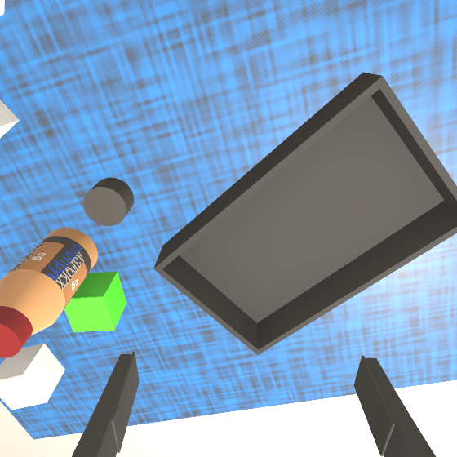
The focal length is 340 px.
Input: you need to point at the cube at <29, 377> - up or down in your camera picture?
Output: down
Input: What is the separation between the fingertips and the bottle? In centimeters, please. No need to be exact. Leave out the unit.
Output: 16
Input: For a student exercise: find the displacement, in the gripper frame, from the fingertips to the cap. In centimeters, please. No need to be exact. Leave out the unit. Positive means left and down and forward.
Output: (10, -2, 13)
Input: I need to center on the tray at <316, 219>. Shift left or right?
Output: right
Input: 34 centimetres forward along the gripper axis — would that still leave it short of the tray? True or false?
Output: false
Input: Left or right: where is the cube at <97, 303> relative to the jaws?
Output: left
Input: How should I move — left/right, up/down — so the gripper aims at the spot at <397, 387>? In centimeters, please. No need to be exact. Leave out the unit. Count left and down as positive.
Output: (-17, 20)
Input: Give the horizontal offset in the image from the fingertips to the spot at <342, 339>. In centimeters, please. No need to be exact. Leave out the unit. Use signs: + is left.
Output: -10
